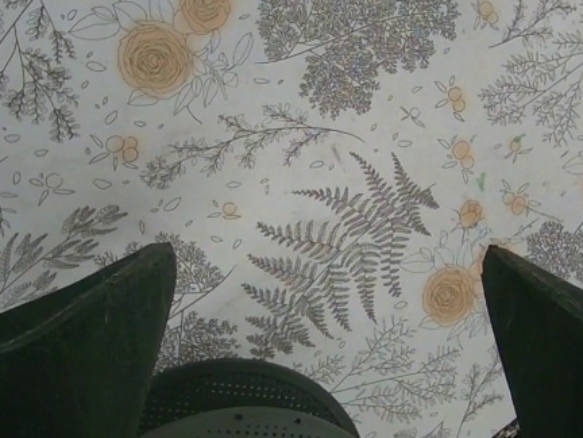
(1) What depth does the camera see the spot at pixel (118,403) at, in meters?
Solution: That's 0.117 meters.
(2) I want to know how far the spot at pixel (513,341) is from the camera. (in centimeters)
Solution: That's 12.3 centimeters.
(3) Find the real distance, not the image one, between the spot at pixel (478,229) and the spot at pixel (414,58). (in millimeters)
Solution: The distance is about 122 millimeters.
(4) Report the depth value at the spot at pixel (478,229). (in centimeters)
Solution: 35.4 centimeters from the camera.
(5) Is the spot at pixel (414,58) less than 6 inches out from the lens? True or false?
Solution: False
